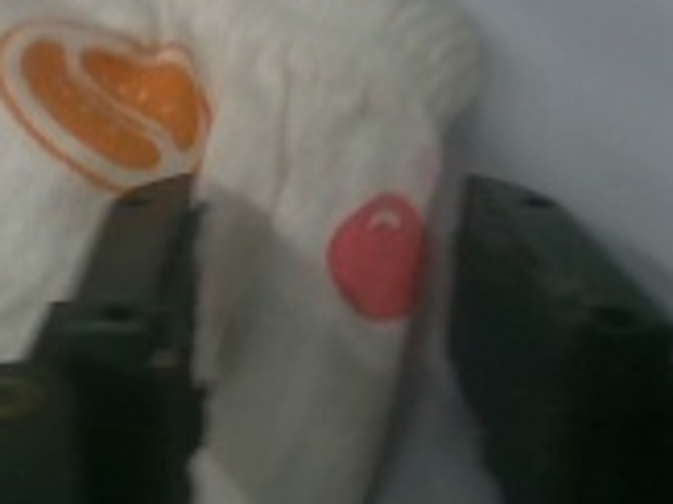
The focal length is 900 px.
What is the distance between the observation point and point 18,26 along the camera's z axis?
0.350ft

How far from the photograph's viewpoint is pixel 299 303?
96mm

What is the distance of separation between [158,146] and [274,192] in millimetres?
16

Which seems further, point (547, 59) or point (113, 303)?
point (547, 59)

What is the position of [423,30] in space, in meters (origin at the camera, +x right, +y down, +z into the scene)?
(0.009, -0.025, 0.101)

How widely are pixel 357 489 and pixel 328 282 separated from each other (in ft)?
0.070

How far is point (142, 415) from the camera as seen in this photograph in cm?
7.1

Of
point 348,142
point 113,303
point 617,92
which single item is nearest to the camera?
point 113,303

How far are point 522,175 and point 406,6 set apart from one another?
26 mm

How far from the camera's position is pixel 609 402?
73mm

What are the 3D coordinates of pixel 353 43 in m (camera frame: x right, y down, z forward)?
(0.002, -0.024, 0.101)

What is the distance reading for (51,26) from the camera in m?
0.108

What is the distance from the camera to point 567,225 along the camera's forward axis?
0.287 feet

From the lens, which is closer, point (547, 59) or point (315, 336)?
point (315, 336)

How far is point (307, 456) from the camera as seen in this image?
3.68 inches

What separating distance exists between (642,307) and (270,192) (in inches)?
1.59

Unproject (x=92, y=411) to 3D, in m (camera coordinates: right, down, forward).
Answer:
(-0.020, 0.013, 0.071)

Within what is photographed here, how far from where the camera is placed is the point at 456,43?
0.107 meters

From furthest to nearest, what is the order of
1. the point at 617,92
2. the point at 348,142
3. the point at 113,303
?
the point at 617,92
the point at 348,142
the point at 113,303

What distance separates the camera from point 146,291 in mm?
78

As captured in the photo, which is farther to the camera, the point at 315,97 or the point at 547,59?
the point at 547,59

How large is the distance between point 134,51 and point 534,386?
0.063m
